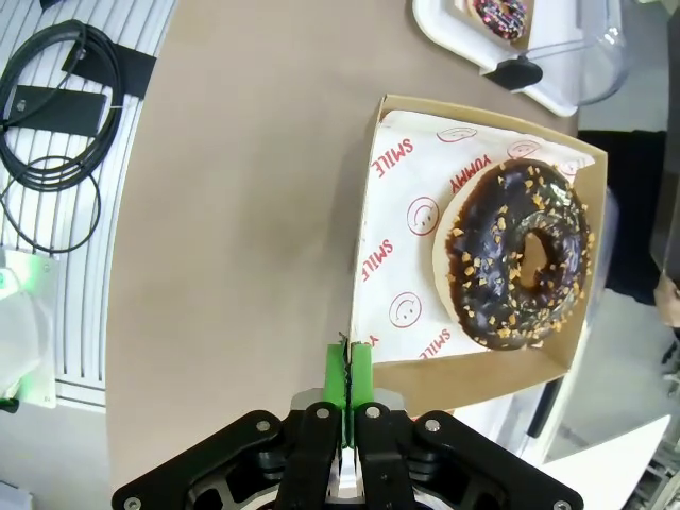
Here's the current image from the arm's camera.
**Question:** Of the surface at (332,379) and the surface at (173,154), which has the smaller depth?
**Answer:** surface at (332,379)

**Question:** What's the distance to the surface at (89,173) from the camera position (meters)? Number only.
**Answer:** 0.425

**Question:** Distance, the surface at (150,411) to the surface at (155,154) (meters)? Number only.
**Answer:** 0.282

